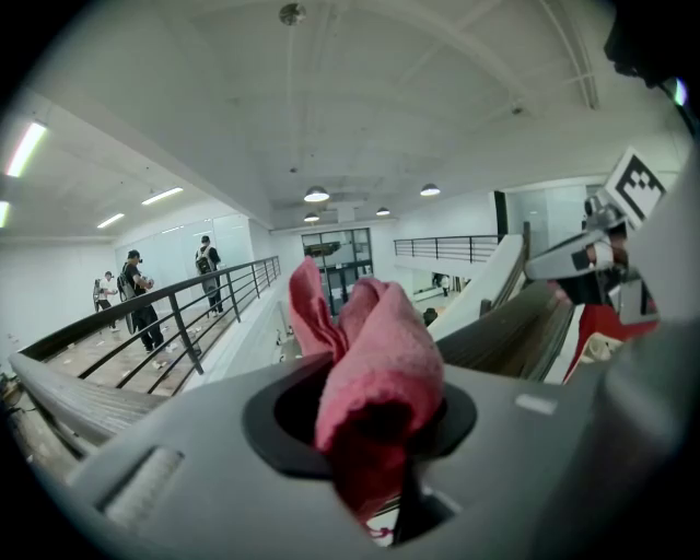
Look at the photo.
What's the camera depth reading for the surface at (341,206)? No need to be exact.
The depth is 5.8 metres.
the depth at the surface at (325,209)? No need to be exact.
It's about 5.9 metres away.
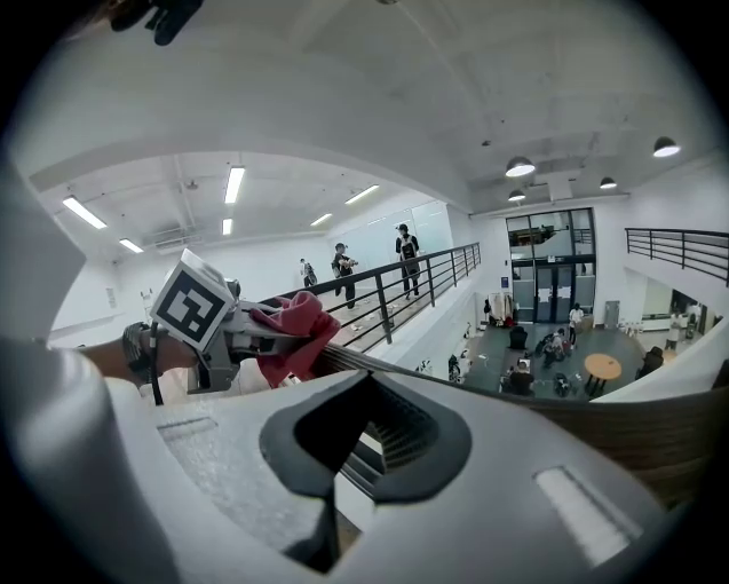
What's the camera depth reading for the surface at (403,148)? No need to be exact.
The depth is 2.0 metres.
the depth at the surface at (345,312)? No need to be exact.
It's about 4.1 metres away.
